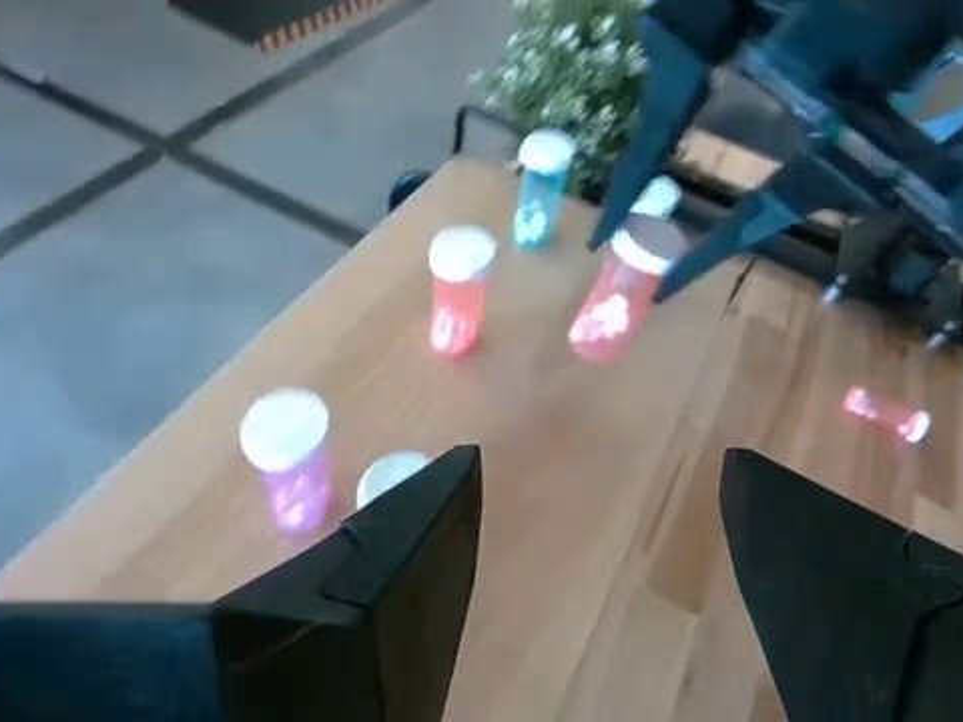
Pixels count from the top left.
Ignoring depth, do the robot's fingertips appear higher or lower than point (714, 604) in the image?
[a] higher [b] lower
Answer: a
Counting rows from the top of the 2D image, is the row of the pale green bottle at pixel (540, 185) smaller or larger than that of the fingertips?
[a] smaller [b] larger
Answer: a
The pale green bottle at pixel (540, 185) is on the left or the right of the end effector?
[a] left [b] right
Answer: a
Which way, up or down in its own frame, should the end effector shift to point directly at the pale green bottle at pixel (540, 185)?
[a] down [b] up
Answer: b
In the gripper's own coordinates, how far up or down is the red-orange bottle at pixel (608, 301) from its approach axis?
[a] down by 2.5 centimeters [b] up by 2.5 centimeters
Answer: a
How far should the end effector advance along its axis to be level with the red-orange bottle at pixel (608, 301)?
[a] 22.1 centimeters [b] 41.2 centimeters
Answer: a
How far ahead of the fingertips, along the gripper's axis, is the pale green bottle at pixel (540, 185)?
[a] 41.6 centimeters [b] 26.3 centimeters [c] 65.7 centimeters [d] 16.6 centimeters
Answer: b
